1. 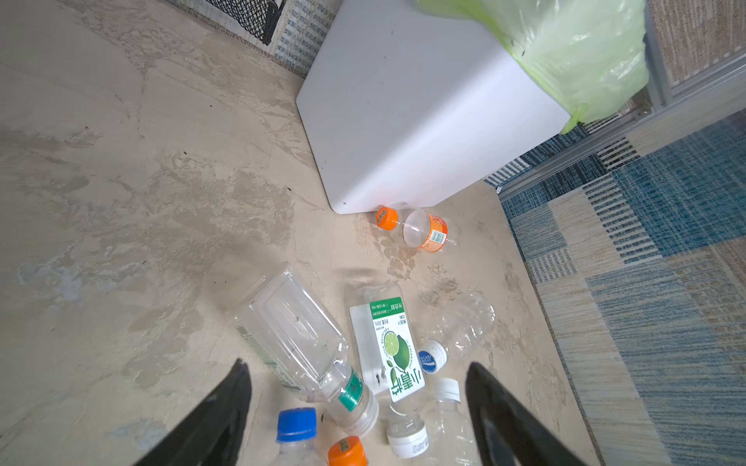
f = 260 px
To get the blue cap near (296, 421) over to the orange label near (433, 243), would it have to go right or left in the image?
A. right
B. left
A
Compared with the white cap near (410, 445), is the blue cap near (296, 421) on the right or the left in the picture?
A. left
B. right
A
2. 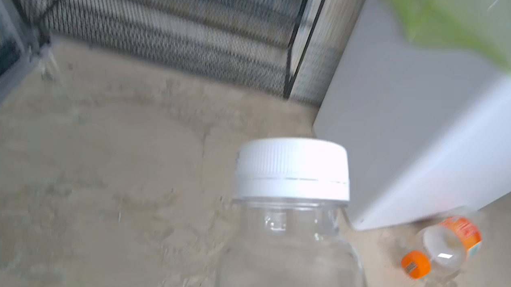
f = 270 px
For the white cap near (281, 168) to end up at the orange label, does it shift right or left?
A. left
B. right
B
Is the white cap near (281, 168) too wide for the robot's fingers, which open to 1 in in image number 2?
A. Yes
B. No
B
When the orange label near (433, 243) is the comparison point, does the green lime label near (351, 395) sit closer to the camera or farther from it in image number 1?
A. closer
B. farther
A
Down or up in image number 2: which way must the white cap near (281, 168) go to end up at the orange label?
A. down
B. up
A
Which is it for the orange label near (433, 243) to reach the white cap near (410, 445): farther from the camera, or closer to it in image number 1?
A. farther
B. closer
B
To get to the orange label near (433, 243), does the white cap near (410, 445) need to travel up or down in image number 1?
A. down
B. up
B
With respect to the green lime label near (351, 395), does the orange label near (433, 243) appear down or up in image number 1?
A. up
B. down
A
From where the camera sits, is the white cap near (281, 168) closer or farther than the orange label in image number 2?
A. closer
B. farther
A
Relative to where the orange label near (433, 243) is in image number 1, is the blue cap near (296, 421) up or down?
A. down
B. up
A
